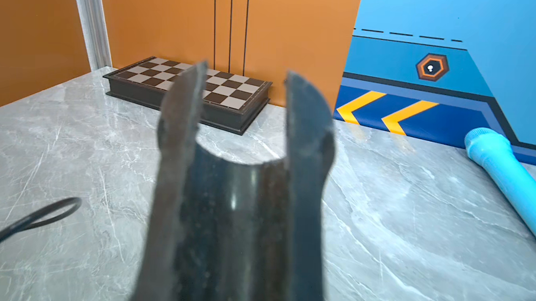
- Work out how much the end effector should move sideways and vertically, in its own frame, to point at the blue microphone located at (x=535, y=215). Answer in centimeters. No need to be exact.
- The sideways and vertical offset from the gripper's axis to the blue microphone located at (x=535, y=215) is 34 cm to the right and 13 cm down.
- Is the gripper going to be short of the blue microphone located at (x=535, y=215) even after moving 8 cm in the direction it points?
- Yes.
